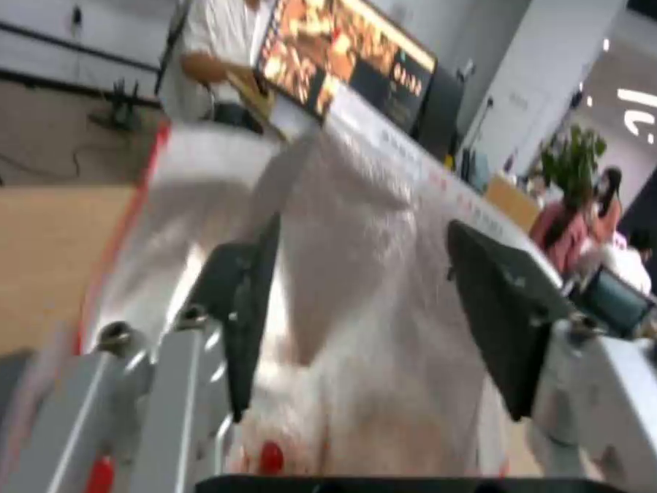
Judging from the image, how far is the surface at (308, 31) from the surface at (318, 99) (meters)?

0.17 metres

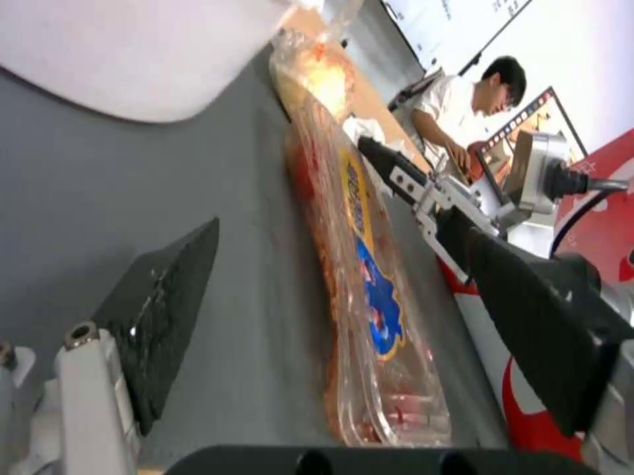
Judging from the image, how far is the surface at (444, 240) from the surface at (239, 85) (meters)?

0.20 metres

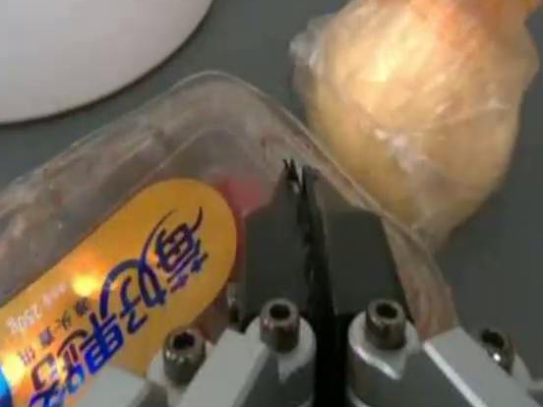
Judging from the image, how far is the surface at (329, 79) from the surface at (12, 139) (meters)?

0.13 metres

